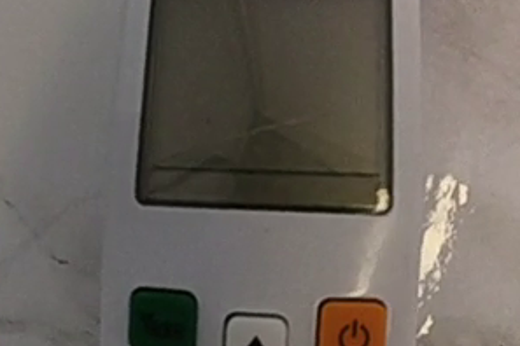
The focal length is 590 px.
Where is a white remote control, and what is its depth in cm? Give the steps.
Position in the image: (267, 210)
Edge pixels: (105, 221), (419, 237)
Size in the image = √((419 - 105)² + (237 - 221)²) = 314 px
Actual size ≈ 4.5 cm
Depth = focal length · actual size / size in the image = 590 · 4.5 / 314 = 8.5 cm
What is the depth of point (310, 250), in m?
0.080
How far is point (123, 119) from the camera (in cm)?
8.5
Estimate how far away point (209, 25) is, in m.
0.086
